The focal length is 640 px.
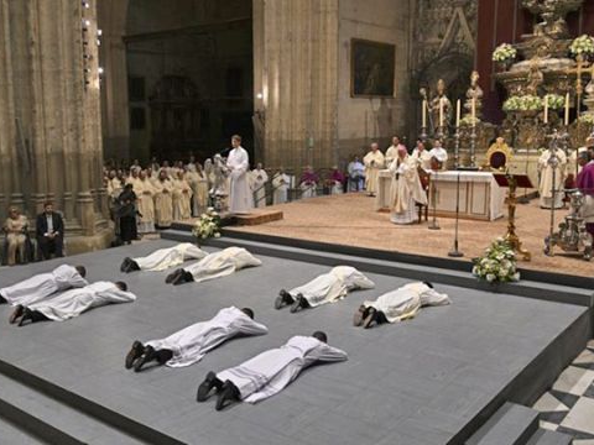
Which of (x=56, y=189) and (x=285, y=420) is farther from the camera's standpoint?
(x=56, y=189)

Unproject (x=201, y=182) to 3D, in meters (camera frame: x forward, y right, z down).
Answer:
(17.98, -2.70, -1.13)

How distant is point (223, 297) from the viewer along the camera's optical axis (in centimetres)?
841

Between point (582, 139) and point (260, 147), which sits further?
point (260, 147)

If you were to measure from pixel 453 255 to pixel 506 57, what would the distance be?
1092 centimetres

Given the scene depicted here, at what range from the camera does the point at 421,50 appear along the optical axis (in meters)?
22.7

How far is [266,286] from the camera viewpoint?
9.02m

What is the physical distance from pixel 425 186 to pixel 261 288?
529cm

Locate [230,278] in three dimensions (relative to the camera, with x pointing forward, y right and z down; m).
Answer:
(9.44, -0.98, 0.83)

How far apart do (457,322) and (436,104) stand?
36.8 ft

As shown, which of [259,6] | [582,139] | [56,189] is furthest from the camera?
[259,6]

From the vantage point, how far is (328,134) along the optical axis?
19361 mm

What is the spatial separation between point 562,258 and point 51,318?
6.90 metres

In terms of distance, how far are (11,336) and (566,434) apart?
5.61 meters

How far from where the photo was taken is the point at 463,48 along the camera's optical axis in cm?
2174

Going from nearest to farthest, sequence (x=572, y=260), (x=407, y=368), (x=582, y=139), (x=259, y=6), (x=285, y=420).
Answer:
(x=285, y=420) < (x=407, y=368) < (x=572, y=260) < (x=582, y=139) < (x=259, y=6)

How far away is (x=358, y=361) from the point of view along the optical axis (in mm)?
6206

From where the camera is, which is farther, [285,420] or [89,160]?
[89,160]

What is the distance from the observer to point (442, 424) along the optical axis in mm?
4891

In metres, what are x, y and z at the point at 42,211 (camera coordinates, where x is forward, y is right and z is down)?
(12.15, -4.86, -0.20)

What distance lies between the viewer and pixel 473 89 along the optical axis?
57.7ft

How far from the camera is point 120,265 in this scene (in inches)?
412

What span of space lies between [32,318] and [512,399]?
5.29m
